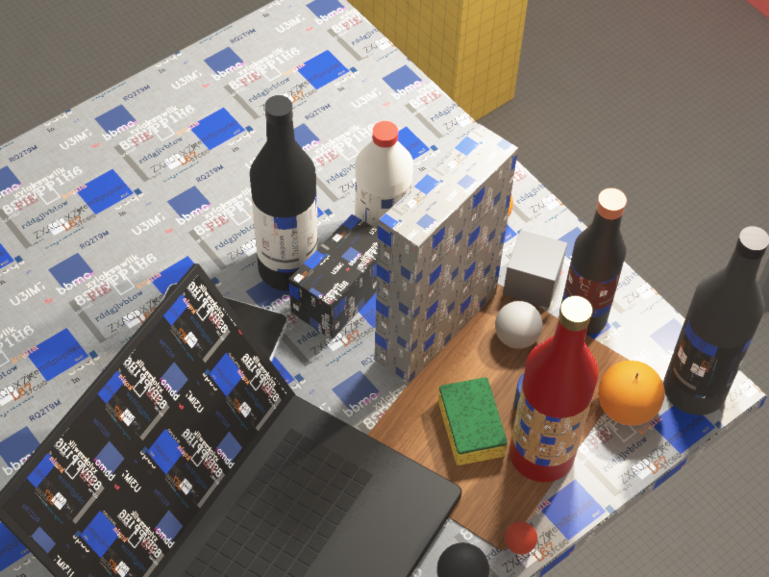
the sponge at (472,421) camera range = 163 cm
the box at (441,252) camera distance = 153 cm
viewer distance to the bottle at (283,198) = 162 cm
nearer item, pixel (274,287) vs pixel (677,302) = pixel (274,287)
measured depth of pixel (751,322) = 153 cm
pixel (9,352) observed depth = 171 cm
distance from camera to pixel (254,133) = 191 cm
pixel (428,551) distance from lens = 158 cm
